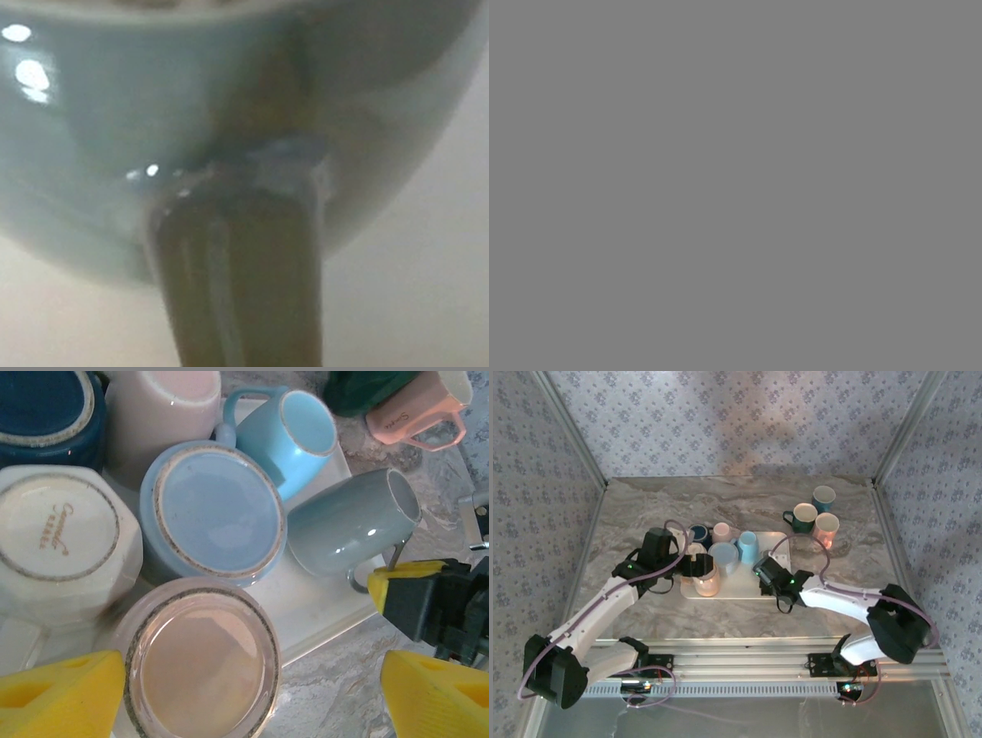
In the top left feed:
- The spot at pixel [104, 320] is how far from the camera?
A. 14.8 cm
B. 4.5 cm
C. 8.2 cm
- A. 14.8 cm
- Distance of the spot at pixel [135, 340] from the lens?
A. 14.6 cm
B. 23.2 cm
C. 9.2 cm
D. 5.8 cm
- A. 14.6 cm
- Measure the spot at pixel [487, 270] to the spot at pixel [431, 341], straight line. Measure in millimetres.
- 19 mm
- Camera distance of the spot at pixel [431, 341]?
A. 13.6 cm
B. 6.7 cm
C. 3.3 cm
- A. 13.6 cm
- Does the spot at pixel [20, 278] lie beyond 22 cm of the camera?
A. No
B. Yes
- A. No
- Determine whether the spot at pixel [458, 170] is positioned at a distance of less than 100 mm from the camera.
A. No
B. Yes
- A. No
